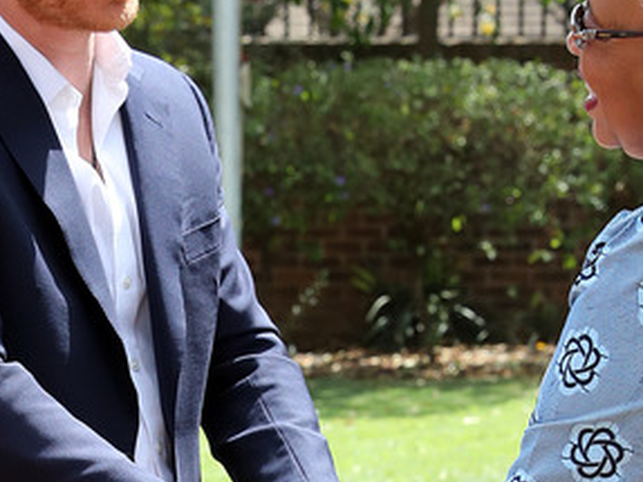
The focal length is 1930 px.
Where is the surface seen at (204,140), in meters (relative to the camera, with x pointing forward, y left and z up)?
(3.29, 0.20, 0.17)

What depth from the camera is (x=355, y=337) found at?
13.7 m

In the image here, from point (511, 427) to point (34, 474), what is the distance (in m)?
7.67

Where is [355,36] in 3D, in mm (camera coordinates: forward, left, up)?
(13377, -231, 1408)

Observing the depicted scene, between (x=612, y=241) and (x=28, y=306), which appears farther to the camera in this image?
(x=28, y=306)

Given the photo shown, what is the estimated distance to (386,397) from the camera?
1162 centimetres

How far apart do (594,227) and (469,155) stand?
101 centimetres

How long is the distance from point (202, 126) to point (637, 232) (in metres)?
1.29

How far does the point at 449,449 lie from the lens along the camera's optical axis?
9.60m

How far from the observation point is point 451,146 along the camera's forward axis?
1281 cm

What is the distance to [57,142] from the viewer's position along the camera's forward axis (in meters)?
2.99

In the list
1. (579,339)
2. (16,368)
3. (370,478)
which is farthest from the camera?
(370,478)

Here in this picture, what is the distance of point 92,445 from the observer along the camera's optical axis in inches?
109

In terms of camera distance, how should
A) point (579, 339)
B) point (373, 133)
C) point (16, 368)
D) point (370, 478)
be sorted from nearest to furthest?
point (579, 339) → point (16, 368) → point (370, 478) → point (373, 133)

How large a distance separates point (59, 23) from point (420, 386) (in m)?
9.19

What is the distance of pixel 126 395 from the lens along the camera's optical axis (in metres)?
2.95

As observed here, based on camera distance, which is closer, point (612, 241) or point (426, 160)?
point (612, 241)

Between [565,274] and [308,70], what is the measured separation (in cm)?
232

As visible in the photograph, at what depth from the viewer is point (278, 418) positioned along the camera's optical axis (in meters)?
3.22

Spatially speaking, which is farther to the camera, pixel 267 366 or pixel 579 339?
pixel 267 366

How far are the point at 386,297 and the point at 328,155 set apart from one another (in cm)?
115

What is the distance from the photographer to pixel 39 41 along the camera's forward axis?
308cm

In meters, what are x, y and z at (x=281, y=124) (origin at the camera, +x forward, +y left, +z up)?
(12.88, 0.27, 0.78)
